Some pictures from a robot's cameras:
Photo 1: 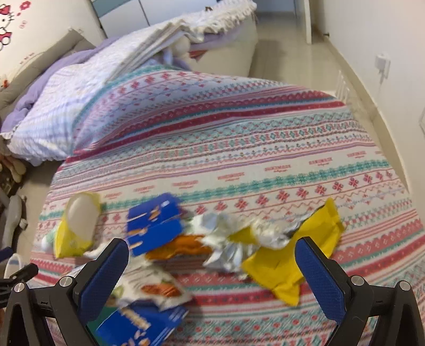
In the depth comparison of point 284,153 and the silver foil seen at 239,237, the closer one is the silver foil seen at 239,237.
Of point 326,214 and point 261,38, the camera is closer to point 326,214.
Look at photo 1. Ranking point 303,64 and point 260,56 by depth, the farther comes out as point 260,56.
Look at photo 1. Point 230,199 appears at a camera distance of 28 centimeters.
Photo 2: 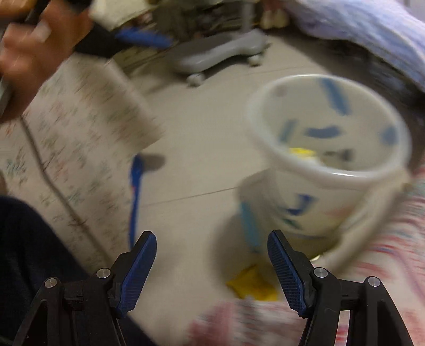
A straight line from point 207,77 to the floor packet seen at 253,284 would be 94 centimeters long.
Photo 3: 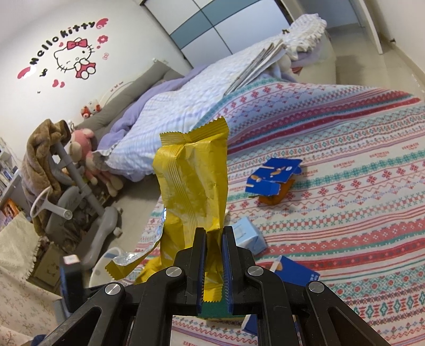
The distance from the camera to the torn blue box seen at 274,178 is 31 centimeters.
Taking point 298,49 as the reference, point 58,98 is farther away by 108 centimeters.
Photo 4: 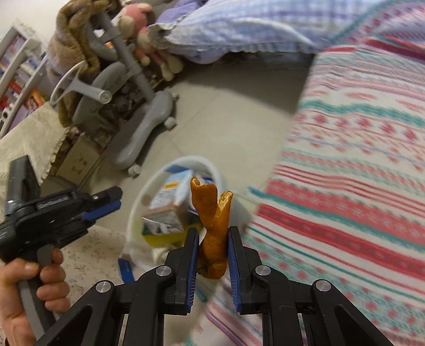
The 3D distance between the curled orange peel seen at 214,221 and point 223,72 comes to 128 centimeters.
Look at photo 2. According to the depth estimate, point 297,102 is 23 centimeters from the camera.
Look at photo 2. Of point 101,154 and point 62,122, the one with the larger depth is point 101,154.
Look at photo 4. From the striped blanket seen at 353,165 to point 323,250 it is 8 centimeters.
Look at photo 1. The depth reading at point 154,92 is 32 centimeters.
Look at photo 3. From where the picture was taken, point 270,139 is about 46 centimeters away.
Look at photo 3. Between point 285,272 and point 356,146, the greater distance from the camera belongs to point 356,146.
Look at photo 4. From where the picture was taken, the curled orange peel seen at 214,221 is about 10 centimeters away.
